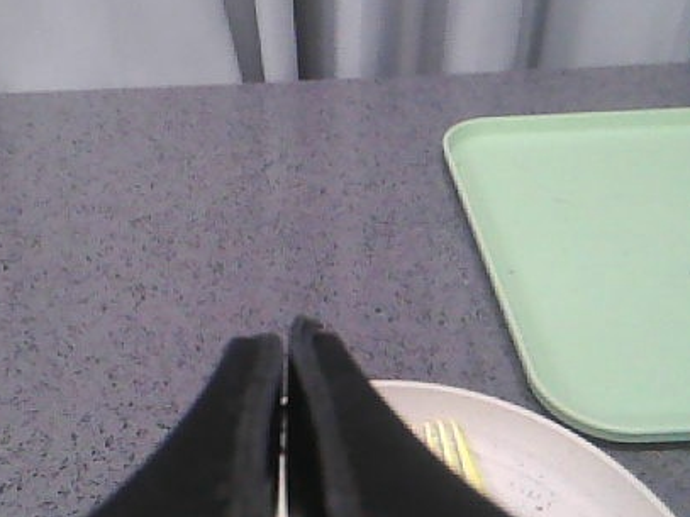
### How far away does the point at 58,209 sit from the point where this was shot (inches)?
Around 19.4 inches.

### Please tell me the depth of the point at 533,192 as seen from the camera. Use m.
About 0.504 metres.

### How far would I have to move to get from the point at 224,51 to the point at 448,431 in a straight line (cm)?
About 38.0 centimetres, straight-line.

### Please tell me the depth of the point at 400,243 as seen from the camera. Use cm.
Looks like 46.7 centimetres.

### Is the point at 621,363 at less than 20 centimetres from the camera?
no

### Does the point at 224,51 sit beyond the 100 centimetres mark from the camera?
no

